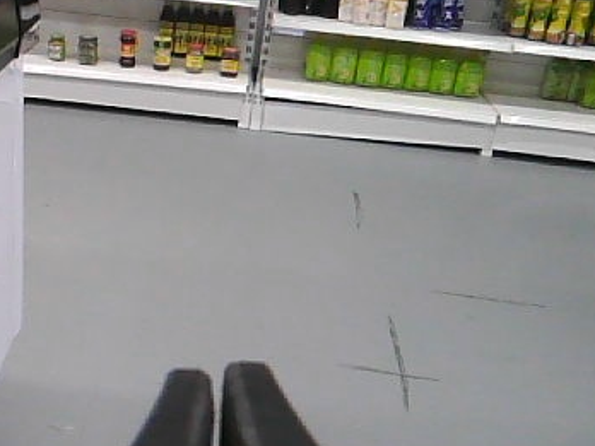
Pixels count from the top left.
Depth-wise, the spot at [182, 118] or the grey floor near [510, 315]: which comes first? The grey floor near [510, 315] is nearer.
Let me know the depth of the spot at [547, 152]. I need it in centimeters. Looks like 332.7 cm.
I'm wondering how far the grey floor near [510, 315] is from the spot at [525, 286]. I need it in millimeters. Close to 197 mm.
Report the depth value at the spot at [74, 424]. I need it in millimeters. Depth: 1522 mm.
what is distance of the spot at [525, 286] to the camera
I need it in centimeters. It's 233.0 cm away.
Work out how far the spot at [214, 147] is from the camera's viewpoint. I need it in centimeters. 297.7 cm.
